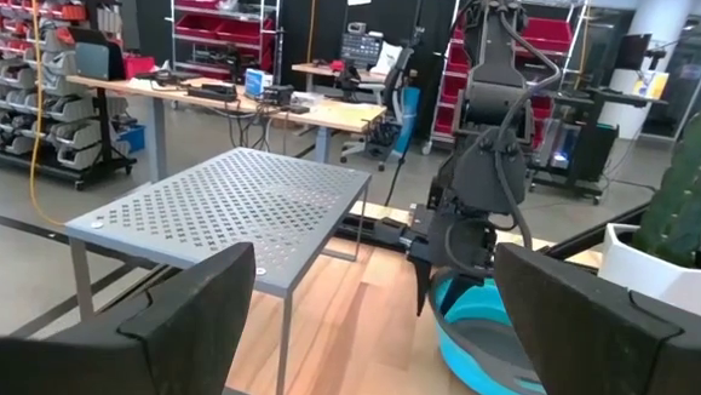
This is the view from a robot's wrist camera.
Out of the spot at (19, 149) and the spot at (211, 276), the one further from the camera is the spot at (19, 149).
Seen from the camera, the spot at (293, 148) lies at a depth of 3.52 m.
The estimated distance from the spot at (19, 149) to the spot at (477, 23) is 3.33 m.
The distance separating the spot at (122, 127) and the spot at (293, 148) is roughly 1.37 m.
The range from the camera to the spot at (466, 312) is 0.50 m.
